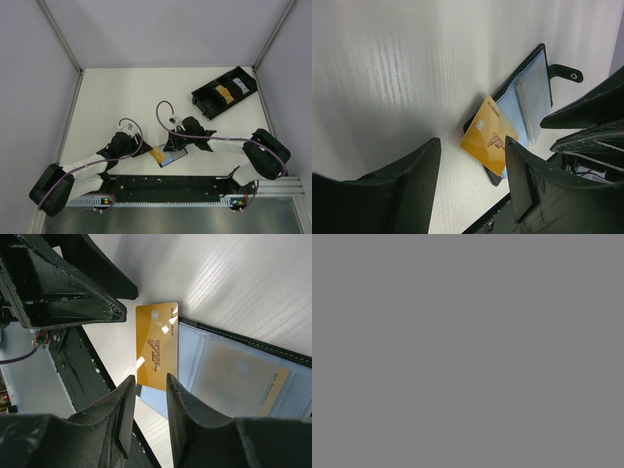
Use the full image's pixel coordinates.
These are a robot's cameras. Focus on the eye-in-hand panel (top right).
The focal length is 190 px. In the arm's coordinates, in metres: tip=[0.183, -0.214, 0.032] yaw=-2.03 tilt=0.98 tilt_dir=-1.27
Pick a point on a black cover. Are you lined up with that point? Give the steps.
Black cover: at (509, 84)
Spot straight below the gripper: (454, 135)
Gap right in the image: about 0.073 m
Gap up in the image: about 0.038 m
Image right, in the arm's axes = (cos(yaw), sin(yaw)) = (cos(-2.03), sin(-2.03)) = (-0.443, -0.896)
Image up, in the arm's axes = (-sin(yaw), cos(yaw)) = (0.896, -0.443)
Move = gap right * image right + gap up * image up = 0.073 * (-0.443, -0.896) + 0.038 * (0.896, -0.443) = (0.002, -0.082) m
Goal = tip + move = (0.183, -0.214) + (0.002, -0.082) = (0.185, -0.296) m
Length of the move = sqrt(0.002^2 + (-0.082)^2) = 0.082 m
Lined up (within 0.02 m)? 0.082 >= 0.02, so no
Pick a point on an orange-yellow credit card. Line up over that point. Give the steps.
Orange-yellow credit card: at (493, 140)
Spot straight below the gripper: (454, 135)
Gap right in the image: about 0.043 m
Gap up in the image: about -0.015 m
Image right, in the arm's axes = (cos(yaw), sin(yaw)) = (cos(-2.03), sin(-2.03)) = (-0.443, -0.896)
Image up, in the arm's axes = (-sin(yaw), cos(yaw)) = (0.896, -0.443)
Move = gap right * image right + gap up * image up = 0.043 * (-0.443, -0.896) + (-0.015) * (0.896, -0.443) = (-0.032, -0.032) m
Goal = tip + move = (0.183, -0.214) + (-0.032, -0.032) = (0.151, -0.246) m
Length of the move = sqrt((-0.032)^2 + (-0.032)^2) = 0.045 m
Already lined up (within 0.02 m)? 0.045 >= 0.02, so no
